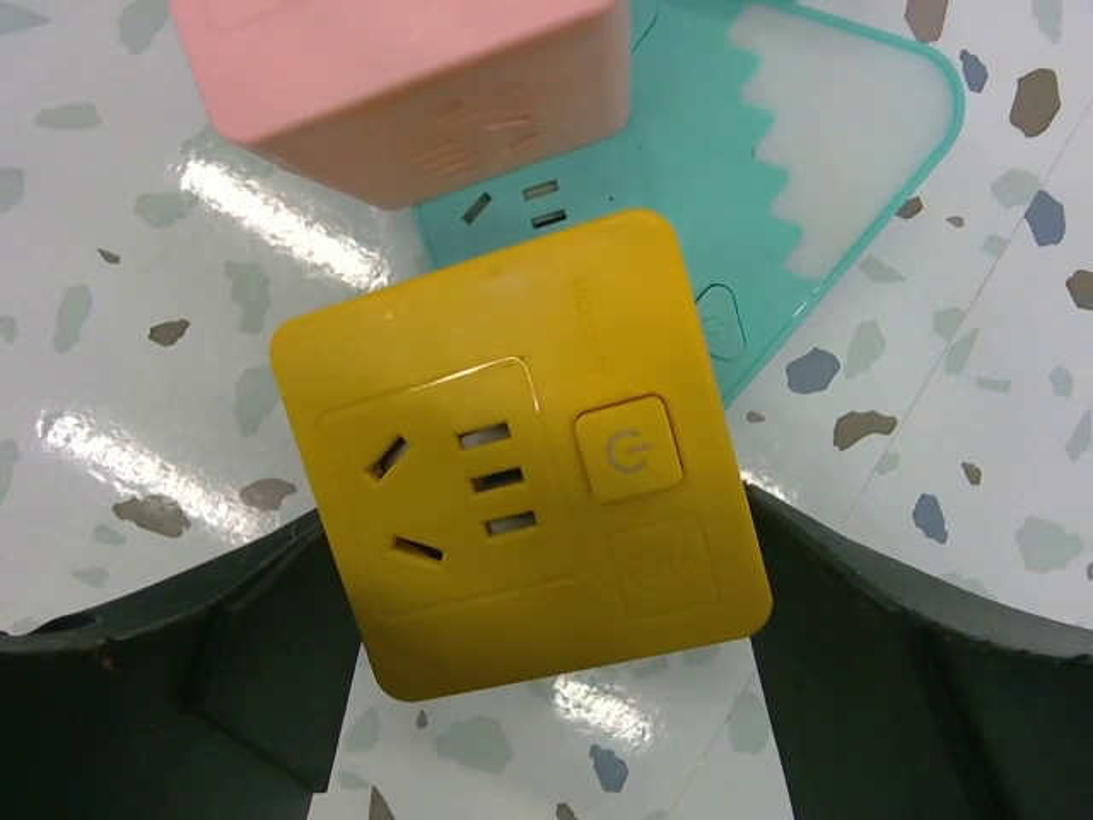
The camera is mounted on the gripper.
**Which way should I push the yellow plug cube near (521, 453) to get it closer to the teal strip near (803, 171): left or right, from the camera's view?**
right

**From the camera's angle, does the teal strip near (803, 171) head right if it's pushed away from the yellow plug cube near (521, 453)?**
yes

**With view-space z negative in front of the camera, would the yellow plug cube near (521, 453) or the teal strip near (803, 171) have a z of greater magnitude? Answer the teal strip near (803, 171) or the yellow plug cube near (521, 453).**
the teal strip

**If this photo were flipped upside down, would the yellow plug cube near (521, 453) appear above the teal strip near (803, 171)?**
yes

